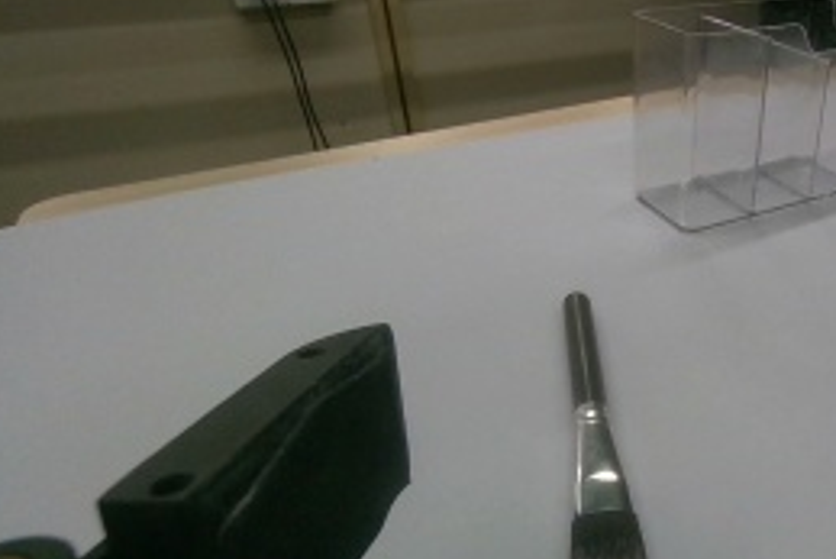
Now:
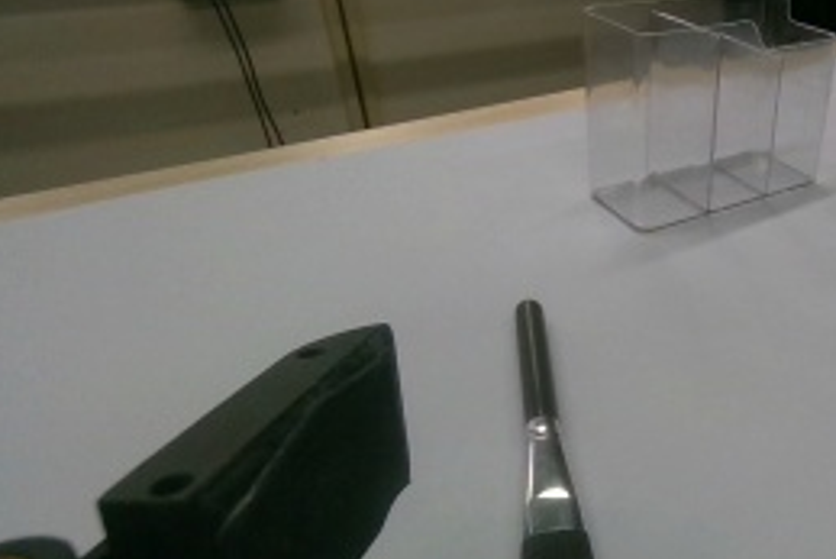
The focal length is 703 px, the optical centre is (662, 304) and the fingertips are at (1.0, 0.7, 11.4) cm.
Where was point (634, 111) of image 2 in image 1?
[681, 116]
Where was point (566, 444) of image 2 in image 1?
[614, 430]
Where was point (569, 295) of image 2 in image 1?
[614, 291]
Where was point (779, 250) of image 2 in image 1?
[823, 252]
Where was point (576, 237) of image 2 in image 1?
[621, 236]
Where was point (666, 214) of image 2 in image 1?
[711, 216]
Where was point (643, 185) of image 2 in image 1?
[689, 188]
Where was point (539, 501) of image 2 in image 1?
[589, 483]
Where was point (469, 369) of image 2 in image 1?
[516, 358]
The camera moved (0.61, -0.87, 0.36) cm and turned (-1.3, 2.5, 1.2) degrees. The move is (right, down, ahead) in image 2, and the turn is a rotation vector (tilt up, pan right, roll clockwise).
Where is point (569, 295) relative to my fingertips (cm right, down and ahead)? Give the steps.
Match in image 1: (614, 291)
Lens distortion: small
Corrected for the turn = (614, 291) rotated by (1.3, -2.5, -1.2) degrees = (583, 276)
Disparity in y = 276 - 295 = -19 px
Pixels from centre = 276 - 304 = -28 px
Depth = (focal length × move down - pixels from centre × move ahead) / disparity = (703 × (-0.87) - (-28) × 0.36) / (-19) = (-611.61 - (-10.08)) / (-19) = -601.53 / (-19) = 31.7 cm
Right of the camera = (x - centre x) × depth / focal length = (569 - 662) × 31.7 / 703 = -4.2 cm
Down from the camera = (y - centre y) × depth / focal length = (295 - 304) × 31.7 / 703 = -0.4 cm
From the fingertips = (right, down, depth) - fingertips = (-4.2, -0.4, 31.7) - (1.0, 0.7, 11.4) = (-5.2, -1.1, 20.3) cm
If I closed now, would that point be between the fingertips? no
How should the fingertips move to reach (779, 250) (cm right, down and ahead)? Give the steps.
Match in image 1: (823, 252)
Lens distortion: small
Corrected for the turn = (823, 252) rotated by (1.3, -2.5, -1.2) degrees = (790, 233)
Disparity in y = 233 - 250 = -17 px
Pixels from centre = 233 - 304 = -71 px
Depth = (focal length × move down - pixels from centre × move ahead) / disparity = (703 × (-0.87) - (-71) × 0.36) / (-17) = (-611.61 - (-25.56)) / (-17) = -586.05 / (-17) = 34.5 cm
Right of the camera = (x - centre x) × depth / focal length = (779 - 662) × 34.5 / 703 = 5.7 cm
Down from the camera = (y - centre y) × depth / focal length = (250 - 304) × 34.5 / 703 = -2.7 cm
From the fingertips = (right, down, depth) - fingertips = (5.7, -2.7, 34.5) - (1.0, 0.7, 11.4) = (4.7, -3.4, 23.1) cm
If I closed now, would that point be between the fingertips? no
